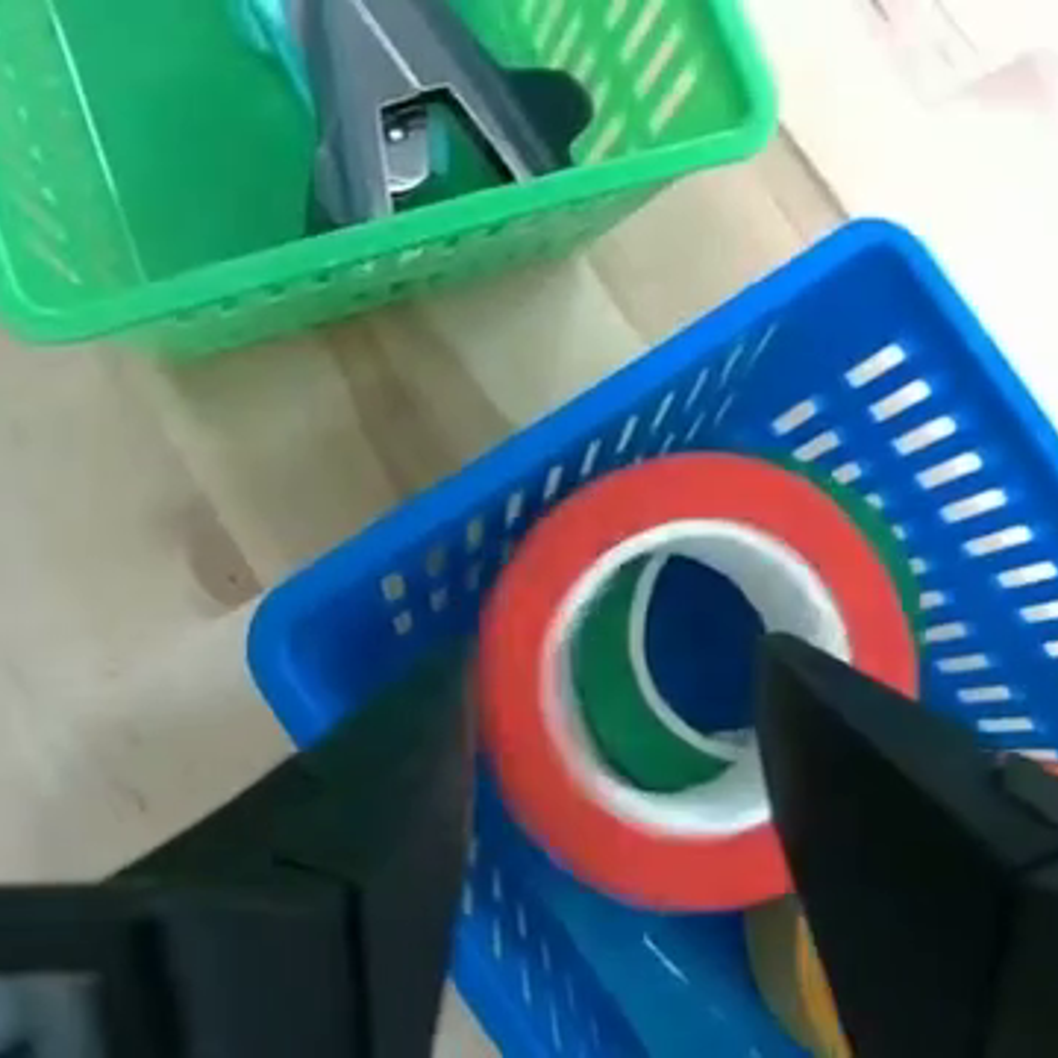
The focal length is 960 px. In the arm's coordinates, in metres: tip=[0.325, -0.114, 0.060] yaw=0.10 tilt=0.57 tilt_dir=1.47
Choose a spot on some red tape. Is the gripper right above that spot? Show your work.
Red tape: pixel (609, 824)
Spot straight below the gripper: (616, 694)
Gap right in the image ≈ -0.002 m
Gap up in the image ≈ -0.015 m
Image right, in the arm's axes = (cos(yaw), sin(yaw)) = (cos(0.10), sin(0.10)) = (0.995, 0.100)
Image up, in the arm's axes = (-sin(yaw), cos(yaw)) = (-0.100, 0.995)
Move = gap right × image right + gap up × image up = -0.002 × (0.995, 0.100) + (-0.015) × (-0.100, 0.995) = (0.000, -0.015) m
Target = tip + move = (0.325, -0.114) + (0.000, -0.015) = (0.325, -0.129) m
Length of the move = √(0.000² + (-0.015)²) = 0.015 m
Lined up (within 0.02 m)? 0.015 < 0.02, so yes
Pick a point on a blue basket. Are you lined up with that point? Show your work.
Blue basket: pixel (900, 295)
Spot straight below the gripper: (616, 694)
Gap right in the image ≈ 0.037 m
Gap up in the image ≈ 0.053 m
Image right, in the arm's axes = (cos(yaw), sin(yaw)) = (cos(0.10), sin(0.10)) = (0.995, 0.100)
Image up, in the arm's axes = (-sin(yaw), cos(yaw)) = (-0.100, 0.995)
Move = gap right × image right + gap up × image up = 0.037 × (0.995, 0.100) + 0.053 × (-0.100, 0.995) = (0.032, 0.056) m
Target = tip + move = (0.325, -0.114) + (0.032, 0.056) = (0.357, -0.058) m
Length of the move = √(0.032² + 0.056²) = 0.064 m
Lined up (within 0.02 m)? 0.064 ≥ 0.02, so no
